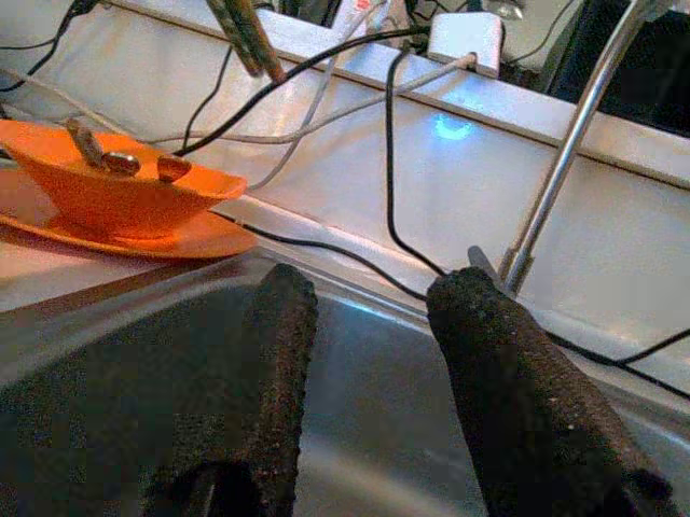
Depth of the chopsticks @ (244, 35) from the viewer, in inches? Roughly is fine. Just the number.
7

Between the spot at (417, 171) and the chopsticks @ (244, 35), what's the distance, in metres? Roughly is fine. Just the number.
0.32

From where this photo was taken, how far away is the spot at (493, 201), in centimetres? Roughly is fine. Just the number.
46

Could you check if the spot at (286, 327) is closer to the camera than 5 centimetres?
No.

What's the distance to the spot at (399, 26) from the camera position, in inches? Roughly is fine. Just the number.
19

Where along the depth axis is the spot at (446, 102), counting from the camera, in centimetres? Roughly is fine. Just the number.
44

